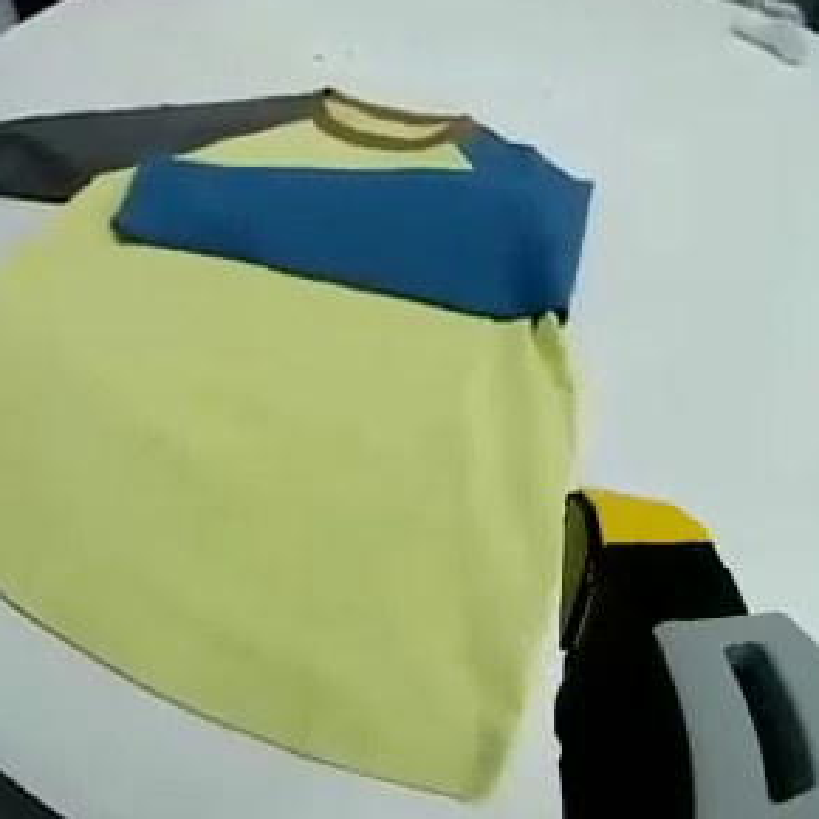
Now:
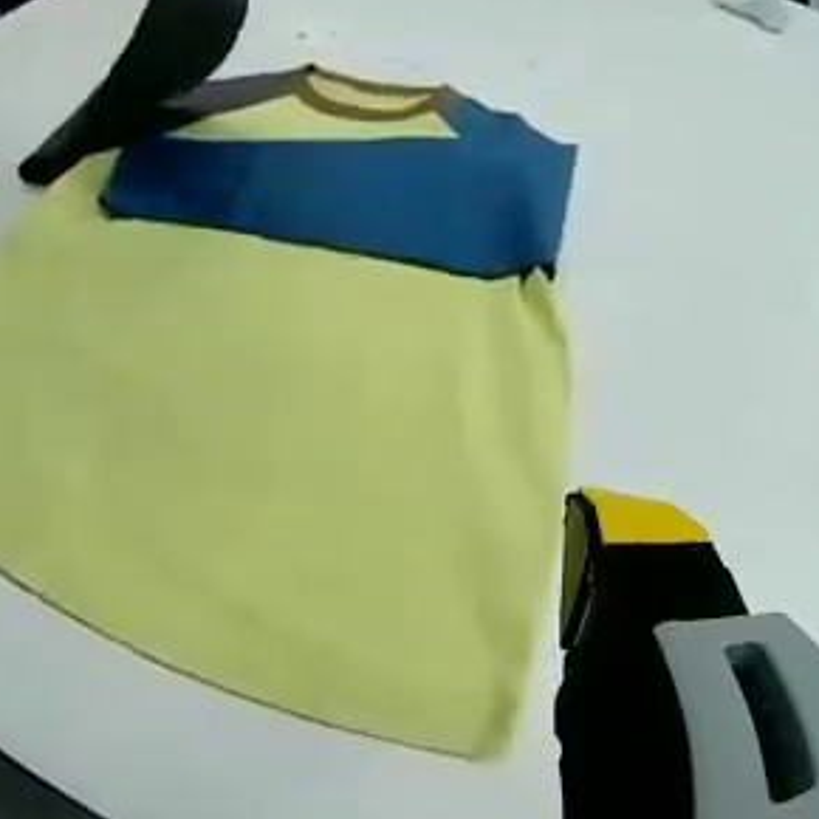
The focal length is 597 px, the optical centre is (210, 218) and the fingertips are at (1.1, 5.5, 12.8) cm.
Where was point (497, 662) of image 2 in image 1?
[487, 705]
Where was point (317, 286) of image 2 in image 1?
[328, 320]
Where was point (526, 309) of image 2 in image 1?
[537, 352]
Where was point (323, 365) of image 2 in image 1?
[330, 403]
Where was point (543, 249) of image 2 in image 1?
[556, 292]
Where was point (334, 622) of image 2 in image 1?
[328, 660]
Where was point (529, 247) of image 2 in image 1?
[542, 289]
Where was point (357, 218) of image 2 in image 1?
[370, 252]
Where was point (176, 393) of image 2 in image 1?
[182, 425]
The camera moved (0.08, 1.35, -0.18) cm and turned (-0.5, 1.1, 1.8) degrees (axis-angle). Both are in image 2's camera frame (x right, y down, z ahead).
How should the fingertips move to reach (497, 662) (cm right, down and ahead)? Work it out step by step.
Match in image 1: (487, 705)
Lens distortion: too large to triangulate
Estimated depth ≈ 15.1 cm
Right of the camera ≈ 10.3 cm
Down from the camera ≈ 16.0 cm
Offset = (right, down, depth) - fingertips = (10.3, 16.0, 15.1) - (1.1, 5.5, 12.8) = (9.2, 10.5, 2.3) cm
Between the fingers? no
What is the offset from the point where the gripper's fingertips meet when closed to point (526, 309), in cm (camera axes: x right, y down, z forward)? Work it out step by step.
Match in image 1: (537, 352)
Lens distortion: too large to triangulate
Estimated depth ≈ 27.0 cm
Right of the camera ≈ 16.0 cm
Down from the camera ≈ 4.6 cm
Offset = (right, down, depth) - fingertips = (16.0, 4.6, 27.0) - (1.1, 5.5, 12.8) = (14.9, -0.9, 14.2) cm
Between the fingers? no
